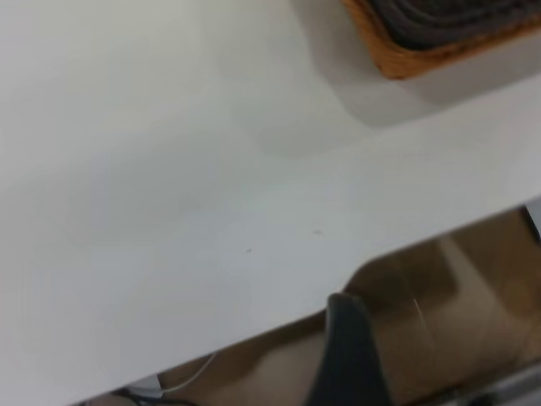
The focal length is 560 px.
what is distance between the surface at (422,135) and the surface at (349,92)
76 mm
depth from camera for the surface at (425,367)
1180 mm
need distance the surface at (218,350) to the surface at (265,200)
129 mm
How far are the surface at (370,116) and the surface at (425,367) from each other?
833 mm
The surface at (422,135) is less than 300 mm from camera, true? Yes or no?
No
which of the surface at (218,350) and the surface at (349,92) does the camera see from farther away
The surface at (349,92)
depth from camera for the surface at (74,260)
456 mm
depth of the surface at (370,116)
503 mm
